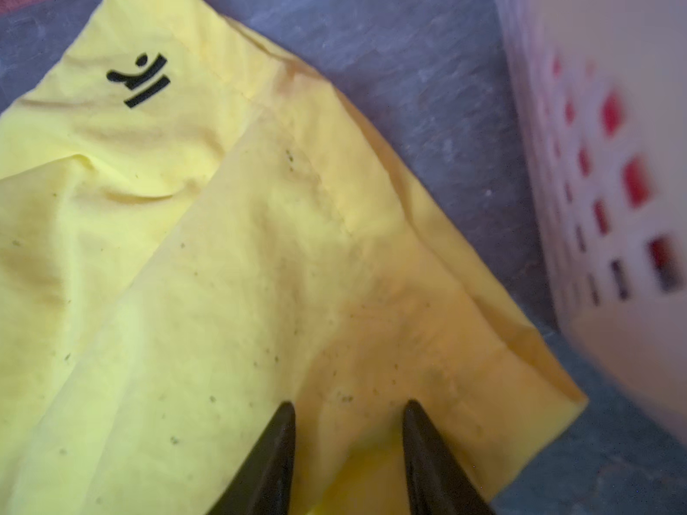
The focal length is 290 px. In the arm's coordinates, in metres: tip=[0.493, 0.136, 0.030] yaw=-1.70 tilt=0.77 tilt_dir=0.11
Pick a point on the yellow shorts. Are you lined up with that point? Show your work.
Yellow shorts: pixel (204, 291)
Going straight down, the gripper lands at: (341, 418)
Error right in the image ≈ -0.046 m
Error up in the image ≈ 0.038 m
Image right, in the arm's axes = (cos(yaw), sin(yaw)) = (cos(-1.70), sin(-1.70)) = (-0.129, -0.992)
Image up, in the arm's axes = (-sin(yaw), cos(yaw)) = (0.992, -0.129)
Move = error right × image right + error up × image up = -0.046 × (-0.129, -0.992) + 0.038 × (0.992, -0.129) = (0.044, 0.041) m
Goal = tip + move = (0.493, 0.136) + (0.044, 0.041) = (0.537, 0.177) m
Length of the move = √(0.044² + 0.041²) = 0.060 m
Lined up (within 0.02 m)? 0.060 ≥ 0.02, so no
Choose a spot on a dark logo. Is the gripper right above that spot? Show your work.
Dark logo: pixel (139, 80)
Going straight down, the gripper lands at: (341, 418)
Error right in the image ≈ -0.108 m
Error up in the image ≈ 0.146 m
Image right, in the arm's axes = (cos(yaw), sin(yaw)) = (cos(-1.70), sin(-1.70)) = (-0.129, -0.992)
Image up, in the arm's axes = (-sin(yaw), cos(yaw)) = (0.992, -0.129)
Move = error right × image right + error up × image up = -0.108 × (-0.129, -0.992) + 0.146 × (0.992, -0.129) = (0.159, 0.088) m
Goal = tip + move = (0.493, 0.136) + (0.159, 0.088) = (0.652, 0.224) m
Length of the move = √(0.159² + 0.088²) = 0.182 m
Lined up (within 0.02 m)? 0.182 ≥ 0.02, so no
